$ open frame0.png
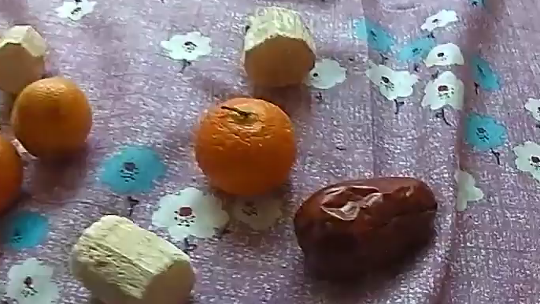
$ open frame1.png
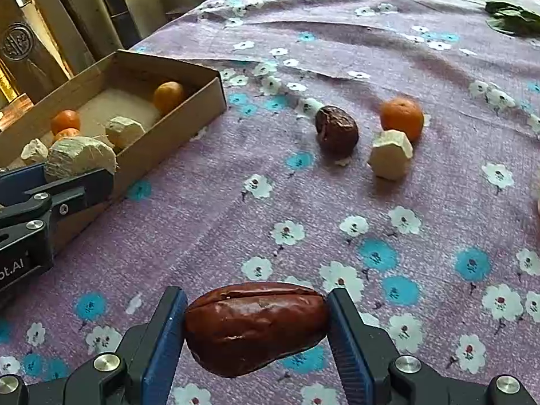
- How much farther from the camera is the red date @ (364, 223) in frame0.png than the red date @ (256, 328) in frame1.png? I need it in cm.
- 4.2 centimeters.
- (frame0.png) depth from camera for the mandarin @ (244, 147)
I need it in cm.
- About 16.2 centimeters.
